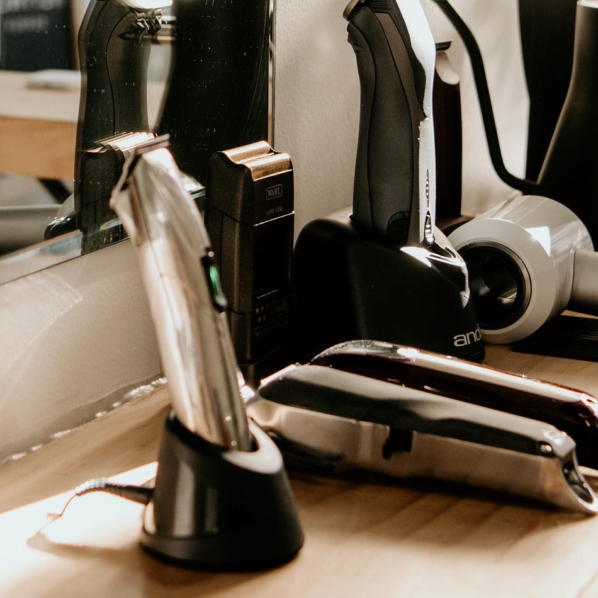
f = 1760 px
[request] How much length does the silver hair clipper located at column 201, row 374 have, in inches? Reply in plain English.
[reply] Along its longest axis, the silver hair clipper located at column 201, row 374 measures 7.1 inches.
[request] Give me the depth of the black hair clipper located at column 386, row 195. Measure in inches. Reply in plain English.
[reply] The camera is separated from the black hair clipper located at column 386, row 195 by 36.6 inches.
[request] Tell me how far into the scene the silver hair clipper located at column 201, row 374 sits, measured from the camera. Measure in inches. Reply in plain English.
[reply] In this image, the depth of the silver hair clipper located at column 201, row 374 is roughly 28.9 inches.
